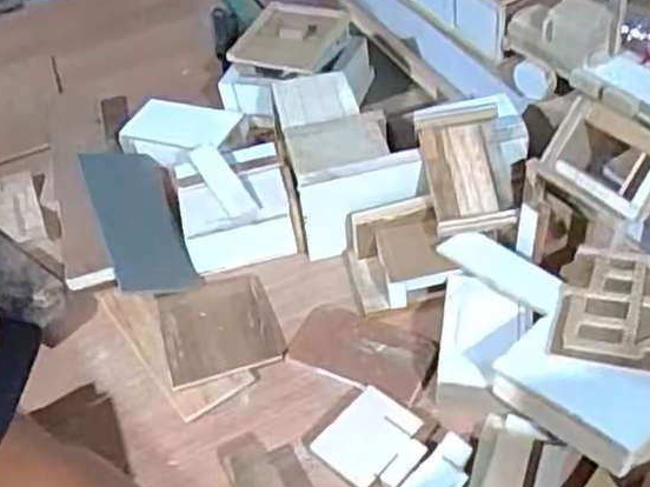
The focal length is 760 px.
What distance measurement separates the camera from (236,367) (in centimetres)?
72.2

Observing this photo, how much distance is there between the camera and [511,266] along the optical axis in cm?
70.2

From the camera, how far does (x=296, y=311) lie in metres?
0.782

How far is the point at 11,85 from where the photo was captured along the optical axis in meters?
1.180

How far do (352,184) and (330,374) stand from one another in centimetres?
18.8

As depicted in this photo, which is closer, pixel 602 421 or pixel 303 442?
pixel 602 421

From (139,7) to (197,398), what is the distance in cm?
86.6

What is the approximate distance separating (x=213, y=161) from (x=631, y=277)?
442mm

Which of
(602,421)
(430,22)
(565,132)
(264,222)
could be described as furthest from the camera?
(430,22)

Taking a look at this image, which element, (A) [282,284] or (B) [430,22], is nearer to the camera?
(A) [282,284]

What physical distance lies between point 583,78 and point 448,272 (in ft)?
0.880

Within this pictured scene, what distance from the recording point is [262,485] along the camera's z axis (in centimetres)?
61.9

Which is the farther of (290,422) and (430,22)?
(430,22)

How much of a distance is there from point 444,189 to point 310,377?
216 mm

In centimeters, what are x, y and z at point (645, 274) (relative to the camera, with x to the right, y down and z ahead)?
(27.9, 2.7, 65.6)

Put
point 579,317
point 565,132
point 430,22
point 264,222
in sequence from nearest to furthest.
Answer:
1. point 579,317
2. point 565,132
3. point 264,222
4. point 430,22

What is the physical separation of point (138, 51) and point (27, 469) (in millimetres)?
998

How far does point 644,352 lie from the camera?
582 mm

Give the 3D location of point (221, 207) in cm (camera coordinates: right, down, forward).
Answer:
(-10.7, -3.7, 79.7)

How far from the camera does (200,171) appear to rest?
32.20 inches

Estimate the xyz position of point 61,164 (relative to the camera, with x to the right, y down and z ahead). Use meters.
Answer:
(-0.334, -0.101, 0.977)

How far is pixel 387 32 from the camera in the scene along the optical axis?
3.653 ft

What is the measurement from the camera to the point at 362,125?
796mm
